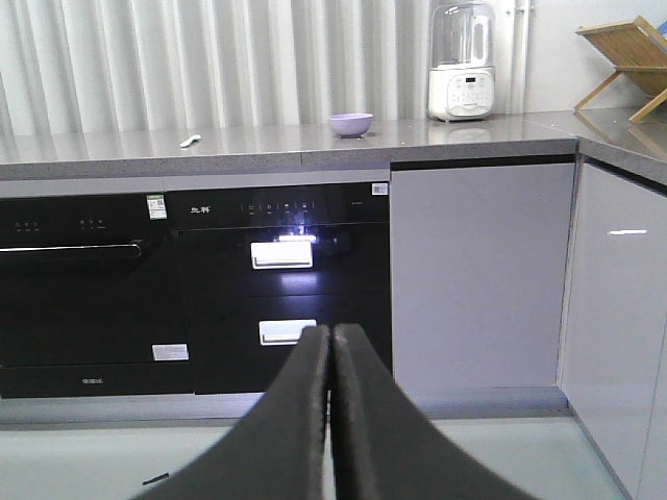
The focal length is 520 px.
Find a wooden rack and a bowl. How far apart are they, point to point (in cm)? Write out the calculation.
Wooden rack: at (636, 47), depth ~ 145.2 cm
Bowl: at (350, 124), depth ~ 142.7 cm
Gap in the image plane ~ 82.5 cm
Depth gap = 145.2 - 142.7 = 2.5 cm
Total distance = sqrt(gap in the image plane**2 + depth gap**2) = sqrt(82.5**2 + 2.5**2) = 82.5 cm
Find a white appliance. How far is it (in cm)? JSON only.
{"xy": [462, 75], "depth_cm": 161.7}
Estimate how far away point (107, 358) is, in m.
1.500
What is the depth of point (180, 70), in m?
1.848
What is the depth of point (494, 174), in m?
1.295
